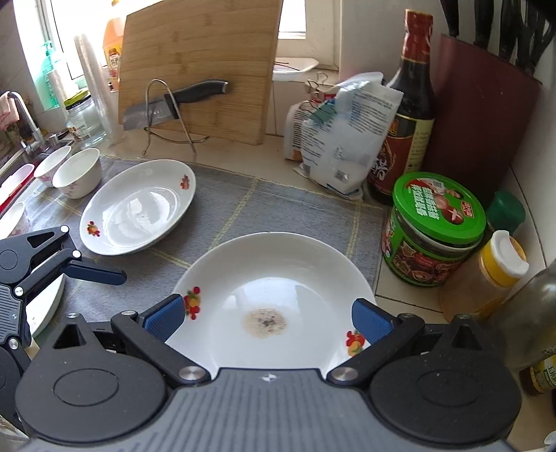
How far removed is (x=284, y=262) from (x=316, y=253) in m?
0.034

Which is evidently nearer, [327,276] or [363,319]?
[363,319]

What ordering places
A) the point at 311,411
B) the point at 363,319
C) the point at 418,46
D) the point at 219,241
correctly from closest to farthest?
1. the point at 311,411
2. the point at 363,319
3. the point at 418,46
4. the point at 219,241

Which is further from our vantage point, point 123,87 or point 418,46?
point 123,87

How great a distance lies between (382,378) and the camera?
0.051m

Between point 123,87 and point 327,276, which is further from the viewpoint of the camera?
point 123,87

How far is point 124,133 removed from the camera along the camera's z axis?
1.664ft

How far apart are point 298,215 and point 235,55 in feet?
0.762

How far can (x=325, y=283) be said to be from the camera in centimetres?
23.9

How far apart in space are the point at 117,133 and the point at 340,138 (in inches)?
19.72

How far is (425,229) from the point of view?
188 millimetres

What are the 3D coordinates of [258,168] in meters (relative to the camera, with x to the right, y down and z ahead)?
(-0.018, -0.106, 0.378)

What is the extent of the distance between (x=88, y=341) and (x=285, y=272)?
20.5cm

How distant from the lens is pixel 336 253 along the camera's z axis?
23.2 cm

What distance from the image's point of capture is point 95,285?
0.264m

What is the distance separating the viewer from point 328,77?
0.374 m

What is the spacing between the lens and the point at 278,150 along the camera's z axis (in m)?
0.410

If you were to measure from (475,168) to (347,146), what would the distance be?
0.160 metres

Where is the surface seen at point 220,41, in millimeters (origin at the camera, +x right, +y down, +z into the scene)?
(-69, -272, 277)

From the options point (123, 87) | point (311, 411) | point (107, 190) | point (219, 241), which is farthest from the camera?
point (123, 87)

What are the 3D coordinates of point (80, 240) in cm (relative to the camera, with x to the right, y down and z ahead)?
(-28.8, 0.2, 31.6)

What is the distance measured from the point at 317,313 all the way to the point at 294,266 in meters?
0.052

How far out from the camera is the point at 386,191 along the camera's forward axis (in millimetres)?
297
